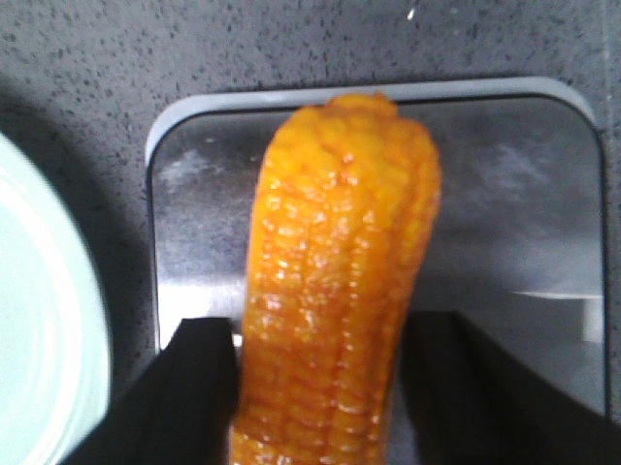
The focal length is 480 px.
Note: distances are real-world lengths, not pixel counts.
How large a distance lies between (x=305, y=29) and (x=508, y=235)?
0.10 m

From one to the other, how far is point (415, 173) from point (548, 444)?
5.5cm

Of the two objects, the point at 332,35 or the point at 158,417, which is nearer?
the point at 158,417

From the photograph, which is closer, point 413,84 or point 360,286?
point 360,286

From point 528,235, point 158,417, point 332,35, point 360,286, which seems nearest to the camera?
point 158,417

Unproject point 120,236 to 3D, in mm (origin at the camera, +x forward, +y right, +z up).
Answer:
(183, -71, -6)

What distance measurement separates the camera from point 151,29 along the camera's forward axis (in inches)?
7.13

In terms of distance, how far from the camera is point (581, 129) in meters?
0.14

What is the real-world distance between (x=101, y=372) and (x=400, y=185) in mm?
118

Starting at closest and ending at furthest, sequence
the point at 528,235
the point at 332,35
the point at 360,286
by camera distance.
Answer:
1. the point at 360,286
2. the point at 528,235
3. the point at 332,35

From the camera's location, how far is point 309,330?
0.333 ft

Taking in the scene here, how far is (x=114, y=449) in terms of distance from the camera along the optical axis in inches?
2.79

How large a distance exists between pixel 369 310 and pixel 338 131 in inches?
1.54

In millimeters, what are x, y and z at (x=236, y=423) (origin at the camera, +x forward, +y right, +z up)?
(106, -16, -45)

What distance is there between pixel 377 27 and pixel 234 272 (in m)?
0.10

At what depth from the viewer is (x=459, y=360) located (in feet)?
0.34

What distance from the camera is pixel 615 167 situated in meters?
0.17

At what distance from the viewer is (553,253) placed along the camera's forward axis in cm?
14.1

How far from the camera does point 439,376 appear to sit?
0.328ft

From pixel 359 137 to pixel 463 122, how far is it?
0.05 metres

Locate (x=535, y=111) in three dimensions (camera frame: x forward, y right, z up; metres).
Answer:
(0.139, 0.066, 0.032)

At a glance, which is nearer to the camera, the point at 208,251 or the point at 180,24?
the point at 208,251

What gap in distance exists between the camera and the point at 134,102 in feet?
0.60
